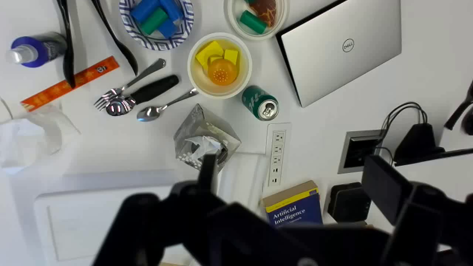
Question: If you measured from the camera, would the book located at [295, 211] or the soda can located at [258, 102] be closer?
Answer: The soda can.

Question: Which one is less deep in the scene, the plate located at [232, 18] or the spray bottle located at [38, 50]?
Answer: The spray bottle.

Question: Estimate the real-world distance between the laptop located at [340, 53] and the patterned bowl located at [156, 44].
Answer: 472 millimetres.

